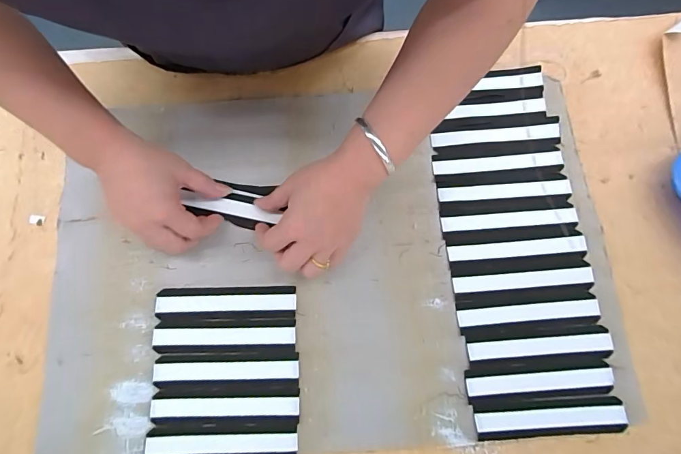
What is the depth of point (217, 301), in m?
0.402
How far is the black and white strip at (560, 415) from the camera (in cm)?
37.3
